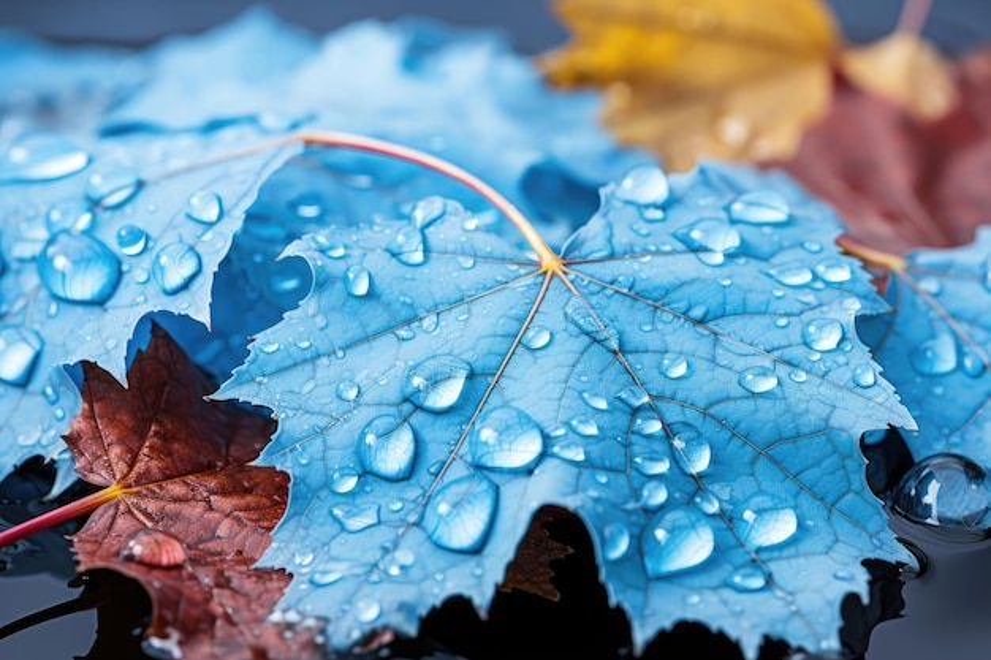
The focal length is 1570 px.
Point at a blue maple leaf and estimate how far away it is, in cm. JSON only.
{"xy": [583, 407], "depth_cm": 14.2}
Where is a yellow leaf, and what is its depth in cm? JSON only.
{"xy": [904, 75], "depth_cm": 23.3}
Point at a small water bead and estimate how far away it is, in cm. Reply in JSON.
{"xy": [78, 268], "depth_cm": 15.9}
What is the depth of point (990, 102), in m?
0.23
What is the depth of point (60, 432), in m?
0.15
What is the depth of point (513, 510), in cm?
13.7
